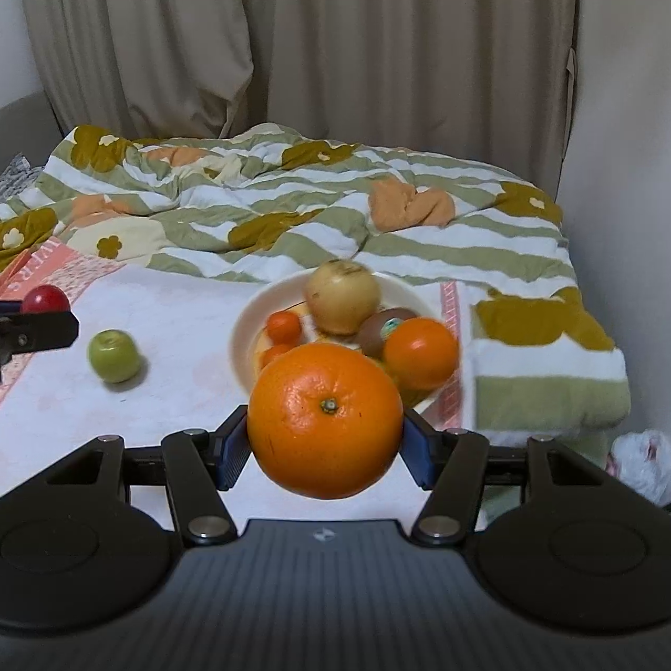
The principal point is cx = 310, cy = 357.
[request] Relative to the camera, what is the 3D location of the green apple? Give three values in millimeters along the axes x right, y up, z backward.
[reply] (-188, -33, -320)
